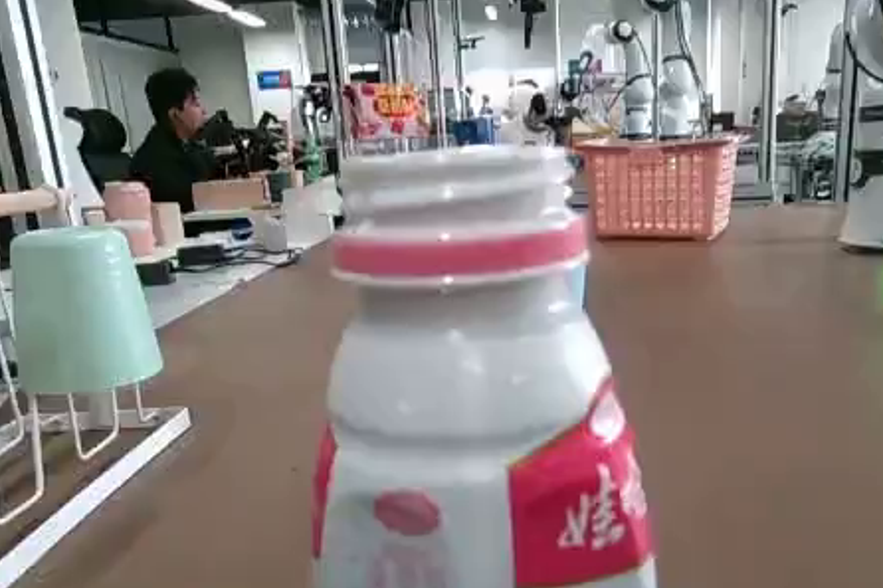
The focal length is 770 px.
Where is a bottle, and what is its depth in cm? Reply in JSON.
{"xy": [484, 541], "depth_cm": 11.1}
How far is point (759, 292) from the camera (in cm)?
92.2
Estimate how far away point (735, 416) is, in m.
0.54
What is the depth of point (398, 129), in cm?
149.0
